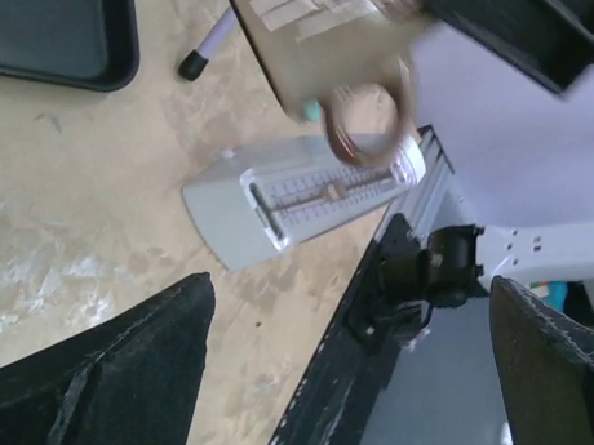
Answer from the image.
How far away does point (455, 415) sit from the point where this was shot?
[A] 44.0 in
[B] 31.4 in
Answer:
B
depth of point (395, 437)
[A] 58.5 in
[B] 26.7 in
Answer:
B
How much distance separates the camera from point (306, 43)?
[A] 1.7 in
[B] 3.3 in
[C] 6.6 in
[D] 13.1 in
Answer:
C
